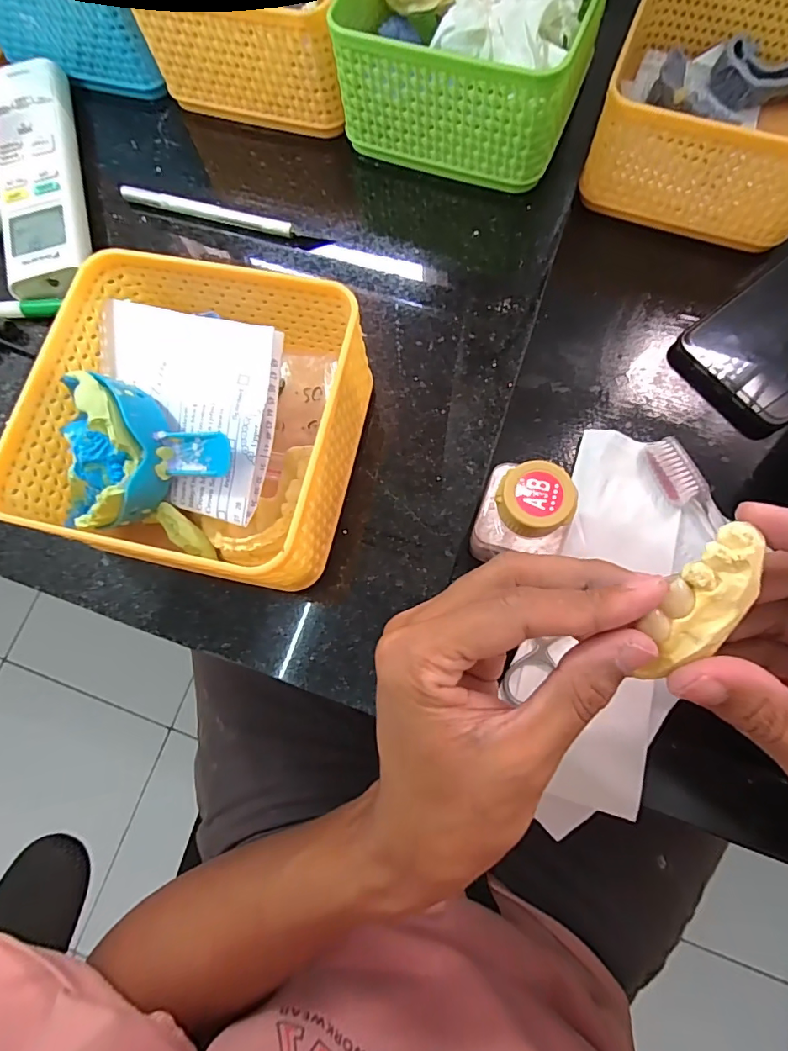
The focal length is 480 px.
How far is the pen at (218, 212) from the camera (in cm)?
29.4
